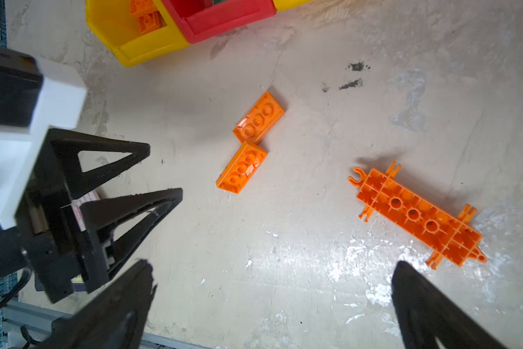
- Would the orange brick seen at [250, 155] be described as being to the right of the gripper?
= no
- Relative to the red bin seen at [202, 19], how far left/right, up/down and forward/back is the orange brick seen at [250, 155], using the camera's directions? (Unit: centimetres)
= right 5.7; down 14.9; back 0.0
